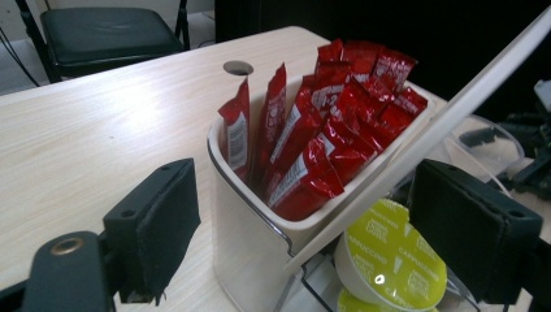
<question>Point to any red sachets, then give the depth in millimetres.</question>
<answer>(325, 130), 135 mm</answer>
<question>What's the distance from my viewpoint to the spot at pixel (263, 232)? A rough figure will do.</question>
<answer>116 mm.</answer>
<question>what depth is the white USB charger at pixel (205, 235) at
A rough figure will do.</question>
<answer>I don't see any white USB charger in this image.</answer>
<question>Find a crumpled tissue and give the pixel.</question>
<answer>I can't tell, because I don't see any crumpled tissue.</answer>
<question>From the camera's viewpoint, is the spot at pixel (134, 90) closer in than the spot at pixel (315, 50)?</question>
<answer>yes</answer>
